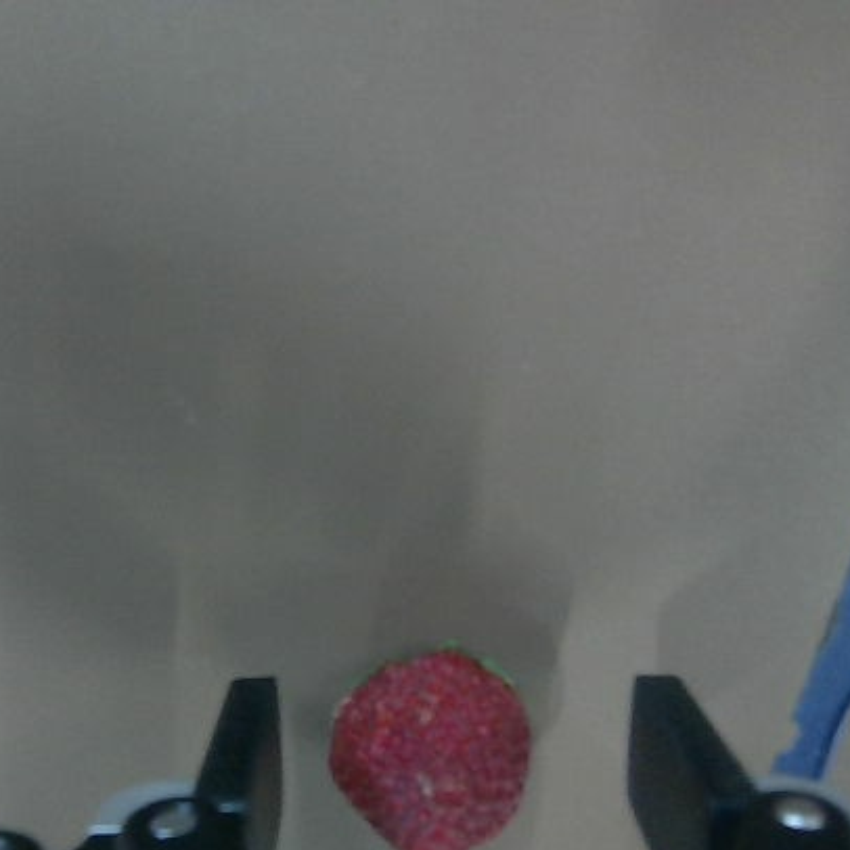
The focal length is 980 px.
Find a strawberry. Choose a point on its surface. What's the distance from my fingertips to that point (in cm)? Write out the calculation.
Where the fingertips would meet: pixel (456, 736), depth ≈ 15.9 cm
Strawberry: pixel (432, 737), depth ≈ 15.5 cm
Forward = object depth - fingertip depth = 15.5 - 15.9 = -0.4 cm
Right of the fingertips ≈ -0.4 cm
Down from the fingertips ≈ -0.1 cm
Straight-line distance = sqrt(forward^2 + right^2 + down^2) = sqrt((-0.4)^2 + (-0.4)^2 + (-0.1)^2) = 0.6 cm
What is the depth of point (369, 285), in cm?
14.2
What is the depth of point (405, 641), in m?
0.166
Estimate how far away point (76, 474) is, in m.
0.158
